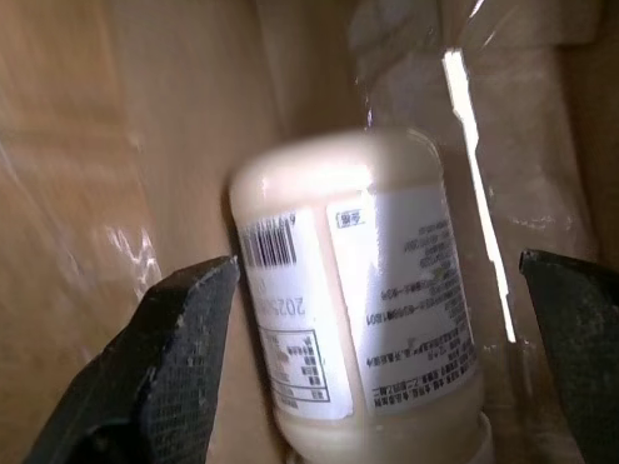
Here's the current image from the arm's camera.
1. Where in the image can you see a bottle?
(368, 327)
2. I want to know how far the point at (507, 114) is from the camera. Give it in cm.
about 13.7cm
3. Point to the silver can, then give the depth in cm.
silver can not found
